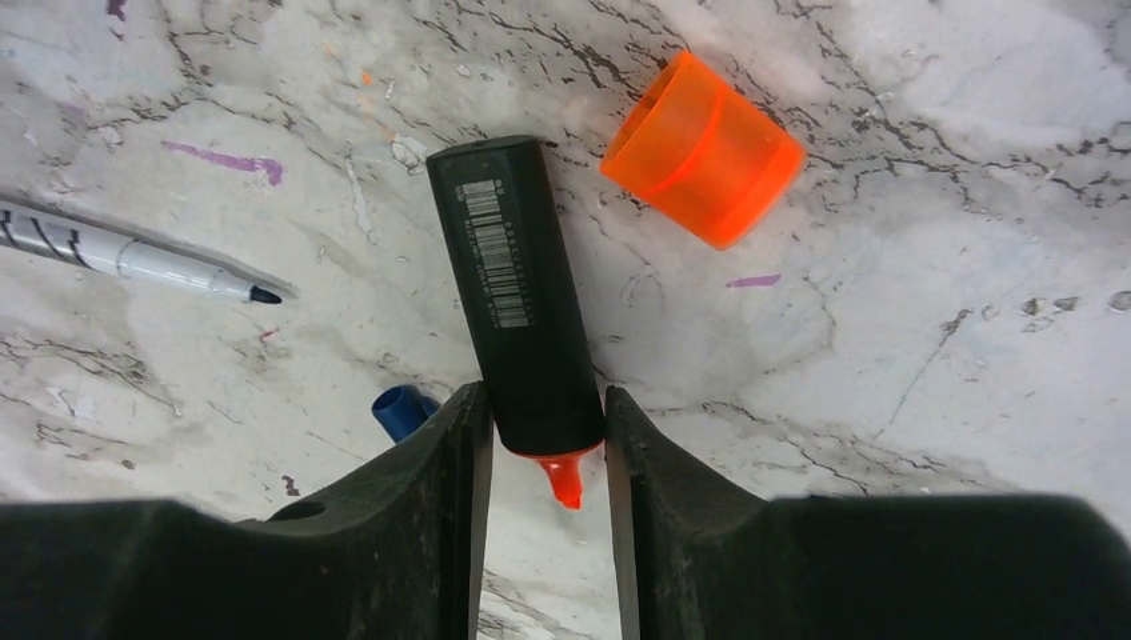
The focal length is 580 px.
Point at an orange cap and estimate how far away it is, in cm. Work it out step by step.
Position in the image: (700, 156)
Edges: (637, 105), (767, 207)
Apparent size = sqrt((767 - 637)^2 + (207 - 105)^2) = 165 px
Actual size ≈ 3.2 cm
Distance from the camera = focal length * actual size / apparent size = 580 * 3.2 / 165 = 11.2 cm
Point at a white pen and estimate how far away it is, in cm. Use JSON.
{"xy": [36, 232], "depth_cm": 13.1}
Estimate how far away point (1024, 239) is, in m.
0.12
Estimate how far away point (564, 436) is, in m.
0.14
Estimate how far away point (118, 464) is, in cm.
18.6
